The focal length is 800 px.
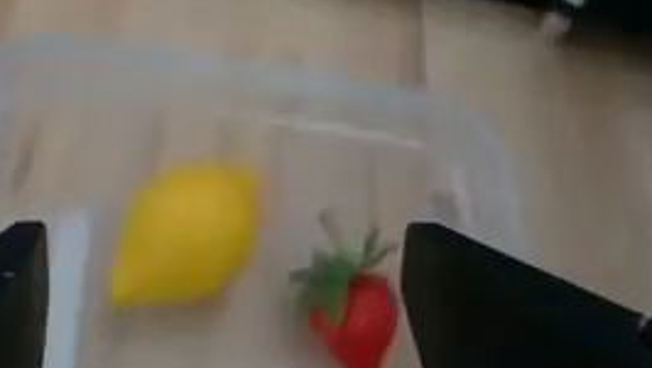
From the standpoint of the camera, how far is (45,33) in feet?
1.02

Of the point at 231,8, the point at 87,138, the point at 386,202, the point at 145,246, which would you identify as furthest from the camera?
the point at 231,8

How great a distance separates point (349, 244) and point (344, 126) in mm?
54

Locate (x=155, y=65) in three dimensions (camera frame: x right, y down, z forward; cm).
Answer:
(-7.0, -4.9, 32.1)

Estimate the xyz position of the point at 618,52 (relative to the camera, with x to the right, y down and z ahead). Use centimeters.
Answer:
(13.5, -6.3, 40.6)

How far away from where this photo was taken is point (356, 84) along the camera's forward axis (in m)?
0.35

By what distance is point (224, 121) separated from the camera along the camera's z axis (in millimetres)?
317

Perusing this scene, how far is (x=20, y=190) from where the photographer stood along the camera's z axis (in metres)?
0.27

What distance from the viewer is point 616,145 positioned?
0.37m

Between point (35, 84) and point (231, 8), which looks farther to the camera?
point (231, 8)

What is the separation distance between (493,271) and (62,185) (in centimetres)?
21.9

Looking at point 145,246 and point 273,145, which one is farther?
point 273,145

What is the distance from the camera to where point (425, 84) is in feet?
1.18

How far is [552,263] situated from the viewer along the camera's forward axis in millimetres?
329

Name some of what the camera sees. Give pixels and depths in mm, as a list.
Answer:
- yellow lemon (185,231): 258 mm
- red strawberry (354,310): 278 mm

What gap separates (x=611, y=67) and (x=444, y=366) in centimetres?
32.9

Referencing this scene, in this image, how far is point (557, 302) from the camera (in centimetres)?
8.6

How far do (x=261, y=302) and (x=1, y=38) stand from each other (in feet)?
0.49
